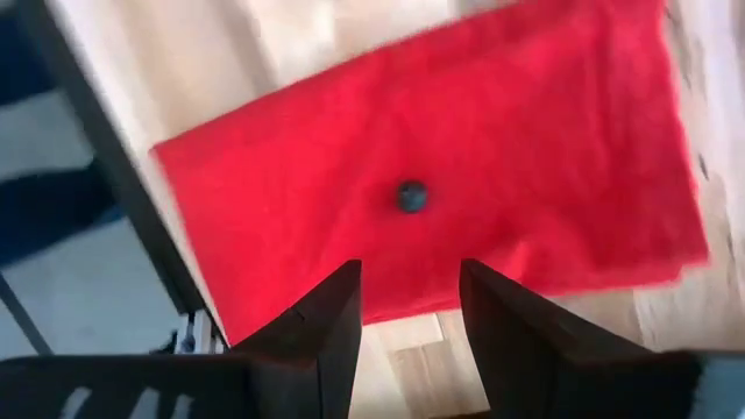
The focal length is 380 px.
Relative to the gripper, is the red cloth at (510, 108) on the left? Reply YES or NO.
NO
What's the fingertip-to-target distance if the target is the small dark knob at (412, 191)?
around 0.064 m
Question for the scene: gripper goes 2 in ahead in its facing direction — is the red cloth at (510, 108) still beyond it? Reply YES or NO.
YES
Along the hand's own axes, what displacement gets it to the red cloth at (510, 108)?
0.043 m to the right / 0.040 m up / 0.064 m forward
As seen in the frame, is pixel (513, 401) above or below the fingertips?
below
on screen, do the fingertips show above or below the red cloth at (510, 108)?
below
